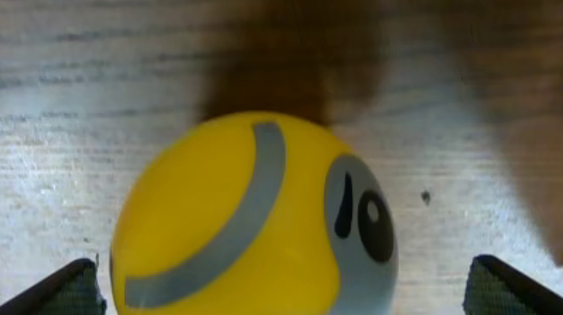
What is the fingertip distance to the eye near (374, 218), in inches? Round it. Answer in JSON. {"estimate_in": 1}
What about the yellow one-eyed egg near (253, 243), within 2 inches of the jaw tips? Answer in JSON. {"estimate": true}
